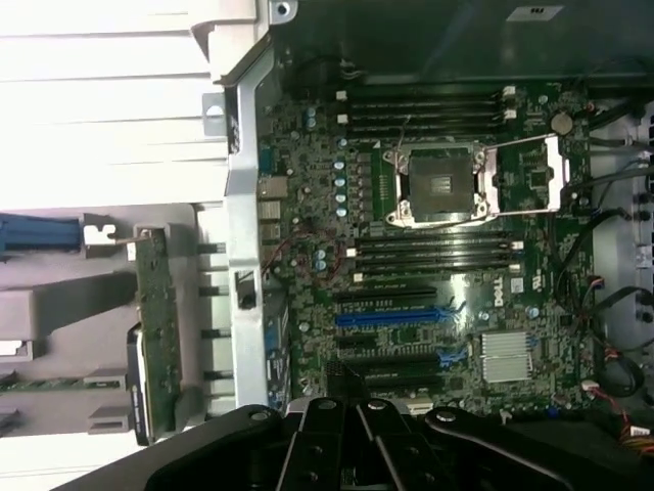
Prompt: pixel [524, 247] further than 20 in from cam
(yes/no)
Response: No

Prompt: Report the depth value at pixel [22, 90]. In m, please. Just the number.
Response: 0.37

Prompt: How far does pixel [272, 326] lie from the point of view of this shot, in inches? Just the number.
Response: 10

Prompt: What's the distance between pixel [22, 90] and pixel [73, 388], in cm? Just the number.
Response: 27

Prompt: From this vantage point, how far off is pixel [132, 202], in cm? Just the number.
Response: 37

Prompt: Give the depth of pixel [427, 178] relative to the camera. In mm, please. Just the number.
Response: 359

